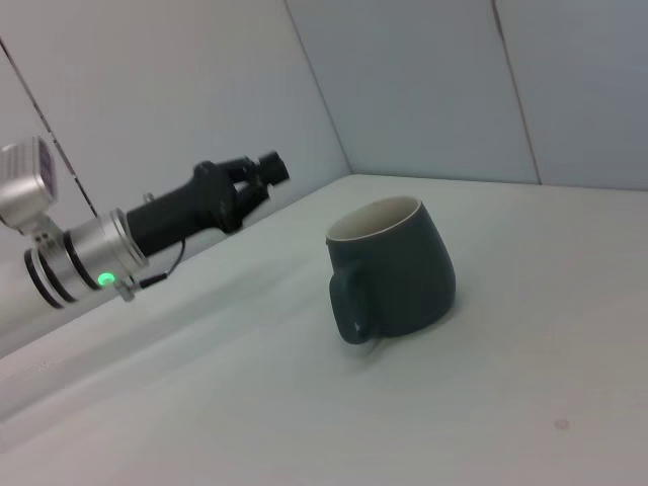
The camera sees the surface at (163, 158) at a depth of 85cm.
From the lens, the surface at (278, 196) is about 94cm away.
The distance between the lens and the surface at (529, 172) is 66cm.
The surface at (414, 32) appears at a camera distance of 69cm.
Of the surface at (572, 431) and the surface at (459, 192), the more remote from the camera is the surface at (459, 192).
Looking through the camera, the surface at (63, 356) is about 70cm away.
